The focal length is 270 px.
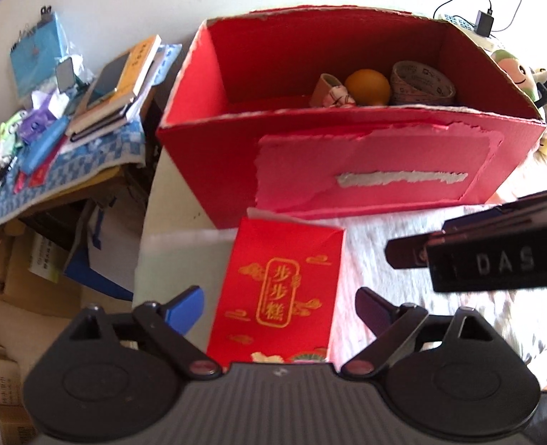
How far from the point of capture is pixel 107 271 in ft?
2.471

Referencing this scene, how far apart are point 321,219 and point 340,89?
0.147m

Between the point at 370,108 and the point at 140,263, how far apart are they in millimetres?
248

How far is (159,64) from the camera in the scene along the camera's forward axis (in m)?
0.454

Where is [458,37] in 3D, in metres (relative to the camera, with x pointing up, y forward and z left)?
(0.217, 0.192, -0.213)

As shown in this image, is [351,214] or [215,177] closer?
[215,177]

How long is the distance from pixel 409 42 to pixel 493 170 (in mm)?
192

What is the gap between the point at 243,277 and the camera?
7.18 inches

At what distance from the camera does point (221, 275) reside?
232 mm

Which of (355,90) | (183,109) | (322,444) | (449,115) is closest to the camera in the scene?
(322,444)

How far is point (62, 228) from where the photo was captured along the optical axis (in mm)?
722

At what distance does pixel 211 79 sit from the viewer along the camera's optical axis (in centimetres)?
24.5

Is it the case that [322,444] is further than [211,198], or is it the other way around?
[211,198]

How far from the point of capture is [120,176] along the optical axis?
0.344 meters

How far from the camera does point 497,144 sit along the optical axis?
0.143m

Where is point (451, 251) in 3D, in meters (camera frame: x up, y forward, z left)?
(-0.009, 0.070, -0.056)

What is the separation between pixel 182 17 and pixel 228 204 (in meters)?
0.641

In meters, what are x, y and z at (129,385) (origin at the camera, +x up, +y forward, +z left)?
(-0.039, 0.047, 0.035)

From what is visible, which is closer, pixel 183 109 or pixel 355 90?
pixel 183 109

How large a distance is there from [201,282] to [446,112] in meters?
0.233

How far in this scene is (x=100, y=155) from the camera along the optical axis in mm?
359

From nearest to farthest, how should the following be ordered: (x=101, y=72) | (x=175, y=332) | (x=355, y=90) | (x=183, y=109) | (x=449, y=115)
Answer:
(x=175, y=332) < (x=449, y=115) < (x=183, y=109) < (x=355, y=90) < (x=101, y=72)

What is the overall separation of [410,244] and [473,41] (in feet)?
0.847
